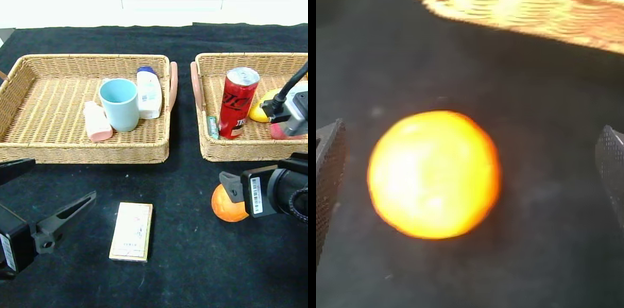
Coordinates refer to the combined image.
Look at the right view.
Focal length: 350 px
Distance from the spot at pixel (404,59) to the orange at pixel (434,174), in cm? 10.6 cm
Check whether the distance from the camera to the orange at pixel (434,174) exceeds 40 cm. no
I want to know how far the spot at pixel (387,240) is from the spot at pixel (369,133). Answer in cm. 7.4 cm
